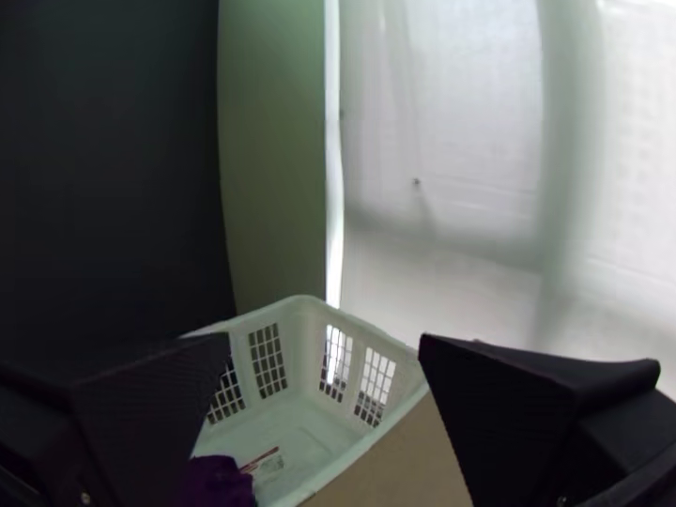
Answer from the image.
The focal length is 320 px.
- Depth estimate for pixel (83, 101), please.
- 67.1 cm
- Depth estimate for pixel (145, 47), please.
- 75.9 cm
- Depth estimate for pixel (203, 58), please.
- 92.9 cm
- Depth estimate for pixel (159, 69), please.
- 82.6 cm
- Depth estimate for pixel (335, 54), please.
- 67.8 cm
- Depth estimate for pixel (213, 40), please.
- 93.1 cm
